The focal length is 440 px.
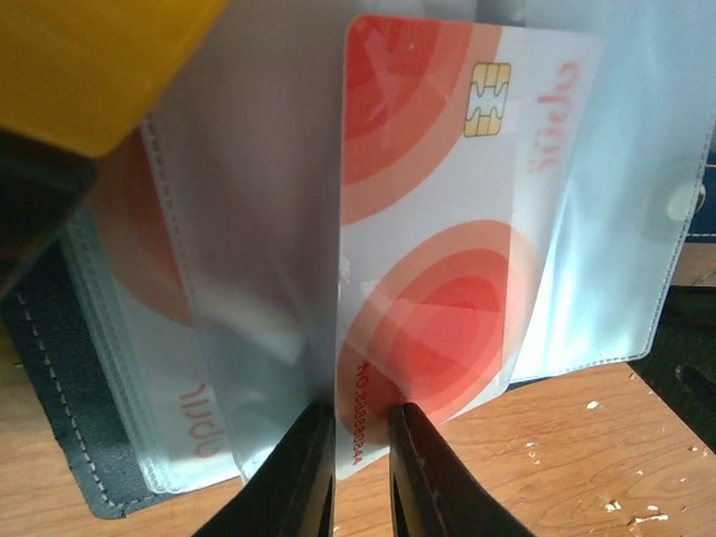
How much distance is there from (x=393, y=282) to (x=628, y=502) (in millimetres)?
193

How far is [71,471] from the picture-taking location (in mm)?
89

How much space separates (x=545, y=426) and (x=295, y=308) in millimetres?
109

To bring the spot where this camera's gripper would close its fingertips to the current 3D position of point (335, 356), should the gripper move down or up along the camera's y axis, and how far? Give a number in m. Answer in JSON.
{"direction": "up", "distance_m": 0.019}

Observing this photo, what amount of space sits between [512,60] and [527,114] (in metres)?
0.010

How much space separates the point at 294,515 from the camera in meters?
0.056

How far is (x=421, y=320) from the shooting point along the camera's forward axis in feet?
0.280

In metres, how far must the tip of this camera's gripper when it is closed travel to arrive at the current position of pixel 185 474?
0.040

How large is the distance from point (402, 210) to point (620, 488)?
0.609ft

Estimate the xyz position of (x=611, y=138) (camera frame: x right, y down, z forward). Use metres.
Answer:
(0.052, -0.027, 0.088)

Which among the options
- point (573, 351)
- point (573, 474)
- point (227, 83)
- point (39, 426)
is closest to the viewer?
point (227, 83)

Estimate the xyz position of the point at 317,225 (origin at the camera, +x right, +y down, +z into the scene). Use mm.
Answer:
(-6, -7, 73)

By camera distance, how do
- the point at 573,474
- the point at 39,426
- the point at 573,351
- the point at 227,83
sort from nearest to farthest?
the point at 227,83, the point at 39,426, the point at 573,351, the point at 573,474

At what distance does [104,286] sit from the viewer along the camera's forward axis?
0.073 m

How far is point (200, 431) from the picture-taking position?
3.58 inches

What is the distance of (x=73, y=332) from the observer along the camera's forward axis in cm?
7.7

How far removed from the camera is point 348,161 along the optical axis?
0.069m

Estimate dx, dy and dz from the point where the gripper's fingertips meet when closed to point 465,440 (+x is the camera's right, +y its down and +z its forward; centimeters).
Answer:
(3.2, 1.7, 3.7)

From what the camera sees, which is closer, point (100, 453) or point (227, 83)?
point (227, 83)

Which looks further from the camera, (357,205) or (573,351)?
(573,351)

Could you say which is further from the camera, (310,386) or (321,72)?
(310,386)

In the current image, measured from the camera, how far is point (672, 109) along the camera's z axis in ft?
0.290

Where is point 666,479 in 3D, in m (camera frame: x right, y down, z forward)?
(0.144, 0.097, 0.200)

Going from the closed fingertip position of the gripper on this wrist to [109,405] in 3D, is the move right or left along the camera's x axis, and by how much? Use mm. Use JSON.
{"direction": "left", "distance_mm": 50}

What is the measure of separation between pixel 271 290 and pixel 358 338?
19 mm

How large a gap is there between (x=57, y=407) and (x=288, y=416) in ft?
0.143

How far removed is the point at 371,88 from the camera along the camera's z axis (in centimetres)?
6.4
